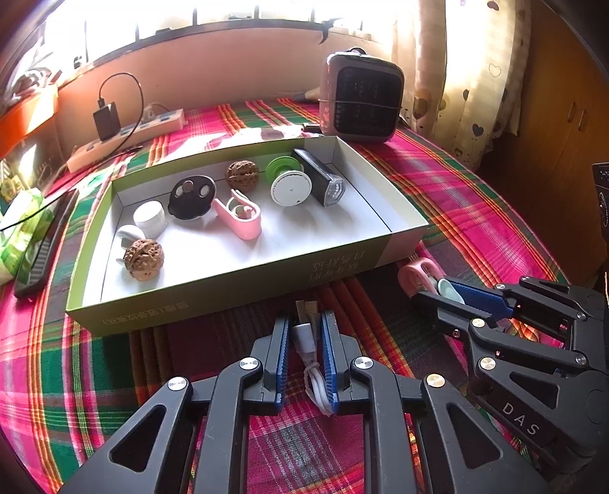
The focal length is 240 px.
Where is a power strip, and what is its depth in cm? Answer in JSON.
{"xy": [168, 122], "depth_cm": 29.9}
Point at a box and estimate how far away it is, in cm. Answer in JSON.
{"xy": [208, 258], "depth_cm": 15.5}
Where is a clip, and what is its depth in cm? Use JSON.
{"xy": [244, 220], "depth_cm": 15.6}
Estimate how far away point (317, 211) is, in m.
0.19
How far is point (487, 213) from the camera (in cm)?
23.3
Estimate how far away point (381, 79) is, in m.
0.23
